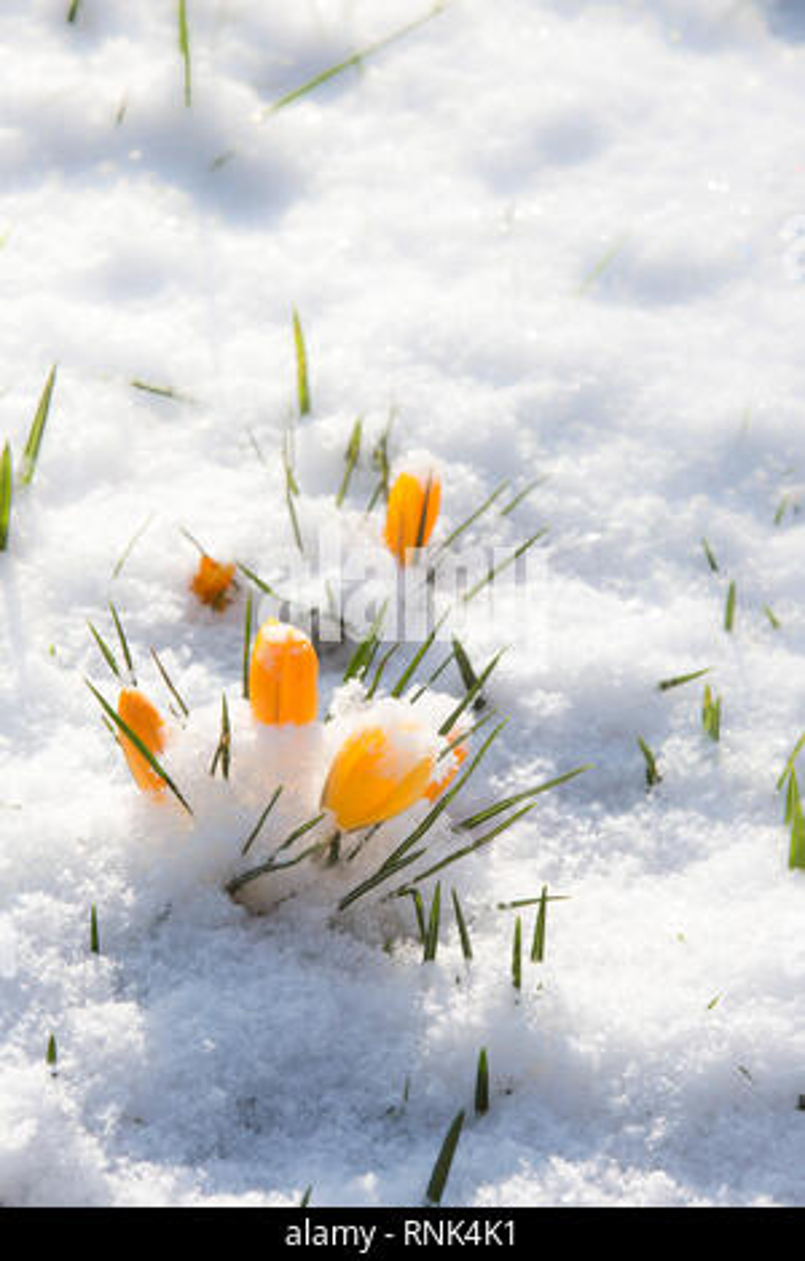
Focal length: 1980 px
- Let's figure out how wide the orange crocus bud at 379,774 is.
- About 26 mm, judging by the image.
- Find the real distance, not the image one, between the green grass blade at 138,744 and the blade of grass in snow at 419,830.
- 86 mm or so.
- Do you know how wide the blade of grass in snow at 419,830 is?
- Best guess: 3 mm.
- depth of the green grass blade at 138,744
- It's about 573 mm away.
